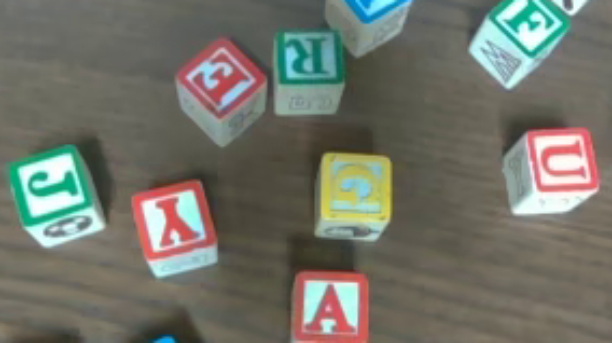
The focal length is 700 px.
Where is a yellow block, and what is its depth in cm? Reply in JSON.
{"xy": [356, 175], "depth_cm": 30.2}
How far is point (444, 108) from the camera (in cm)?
34.5
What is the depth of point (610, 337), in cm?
32.5
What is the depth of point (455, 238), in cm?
33.0
